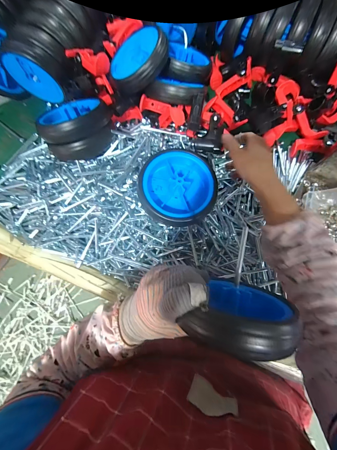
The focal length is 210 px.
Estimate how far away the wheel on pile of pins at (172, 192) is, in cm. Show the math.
Edge pixels: (137, 187), (217, 187)
Real size ≈ 13.6 cm
Size in the image = 217 - 137 = 80 px
Distance from the camera = focal length · real size / size in the image = 210 · 13.6 / 80 = 35.7 cm
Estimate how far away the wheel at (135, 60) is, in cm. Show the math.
Edge pixels: (164, 33), (114, 86)
Real size ≈ 14.9 cm
Size in the image = √((164 - 114)² + (86 - 33)²) = 73 px
Distance from the camera = focal length · real size / size in the image = 210 · 14.9 / 73 = 42.9 cm
